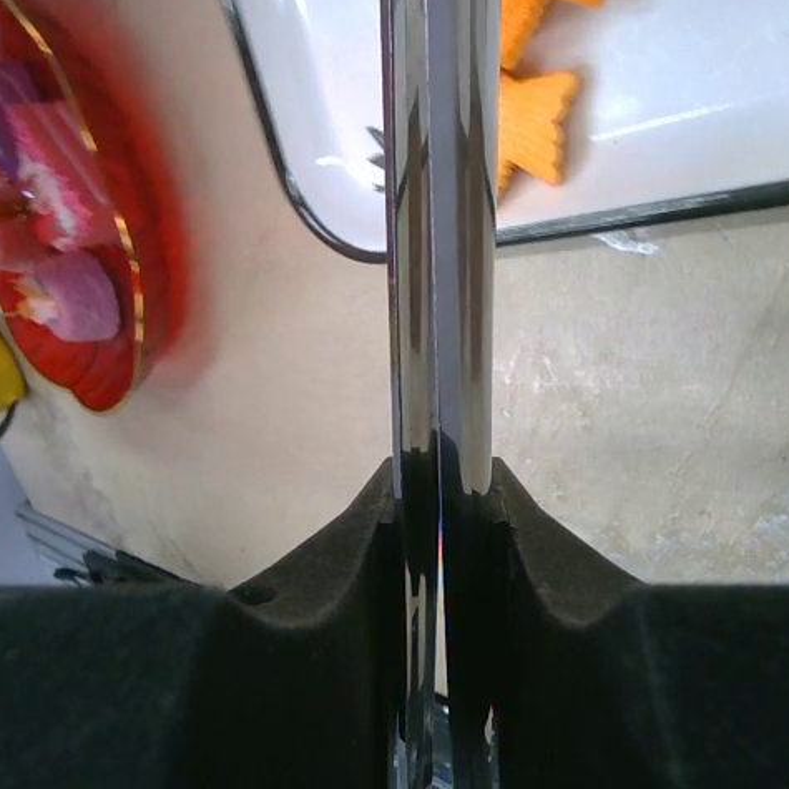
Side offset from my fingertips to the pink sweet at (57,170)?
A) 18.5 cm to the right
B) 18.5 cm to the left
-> B
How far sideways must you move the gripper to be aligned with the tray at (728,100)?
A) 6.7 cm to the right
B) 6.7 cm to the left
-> A
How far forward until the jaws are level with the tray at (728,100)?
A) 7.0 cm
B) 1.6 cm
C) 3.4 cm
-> A
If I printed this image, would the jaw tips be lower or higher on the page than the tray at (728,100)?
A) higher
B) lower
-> B
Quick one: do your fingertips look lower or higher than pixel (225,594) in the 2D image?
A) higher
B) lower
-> A
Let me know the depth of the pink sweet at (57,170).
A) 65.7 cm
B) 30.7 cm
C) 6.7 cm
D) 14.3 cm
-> B
